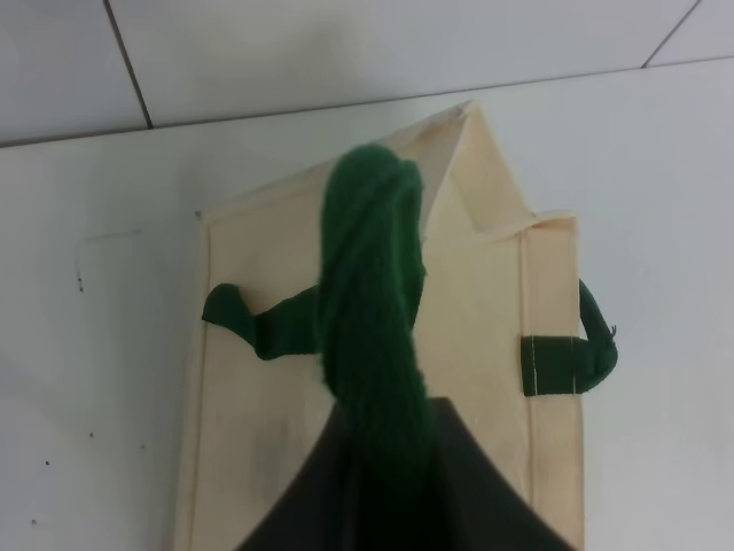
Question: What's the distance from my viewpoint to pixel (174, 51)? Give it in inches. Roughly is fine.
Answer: Approximately 17 in

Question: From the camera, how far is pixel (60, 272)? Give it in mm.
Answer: Approximately 475 mm

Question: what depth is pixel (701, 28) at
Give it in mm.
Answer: Approximately 523 mm

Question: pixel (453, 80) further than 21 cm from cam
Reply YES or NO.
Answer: YES

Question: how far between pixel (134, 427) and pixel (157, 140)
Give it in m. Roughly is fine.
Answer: Approximately 0.20 m

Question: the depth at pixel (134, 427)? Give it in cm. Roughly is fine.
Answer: Approximately 45 cm

